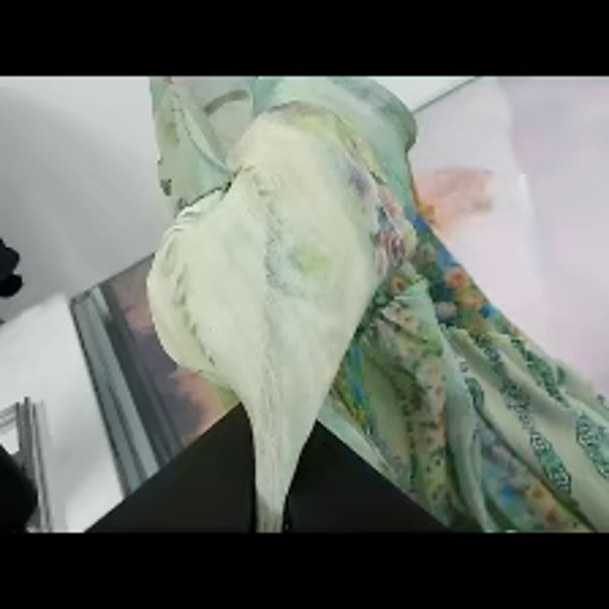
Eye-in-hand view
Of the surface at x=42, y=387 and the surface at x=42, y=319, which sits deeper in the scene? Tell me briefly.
The surface at x=42, y=319, by depth.

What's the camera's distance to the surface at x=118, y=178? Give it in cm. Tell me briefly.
Around 107.6 centimeters.

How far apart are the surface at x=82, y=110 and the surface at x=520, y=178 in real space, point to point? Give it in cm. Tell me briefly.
They're about 67.7 centimeters apart.

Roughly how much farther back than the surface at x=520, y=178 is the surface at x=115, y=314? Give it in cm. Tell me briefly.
by 16.8 centimeters

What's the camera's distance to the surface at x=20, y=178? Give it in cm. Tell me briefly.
I'd say 103.2 centimeters.

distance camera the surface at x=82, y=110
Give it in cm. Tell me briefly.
About 100.9 centimeters.

